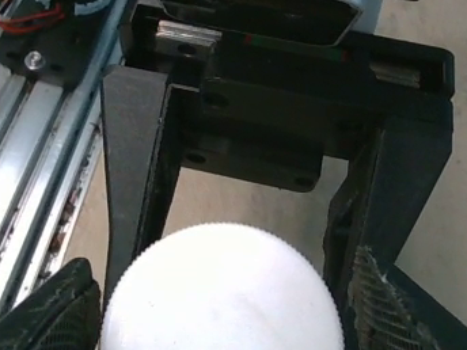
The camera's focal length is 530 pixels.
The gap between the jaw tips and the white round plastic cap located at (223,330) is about 0.013 meters.
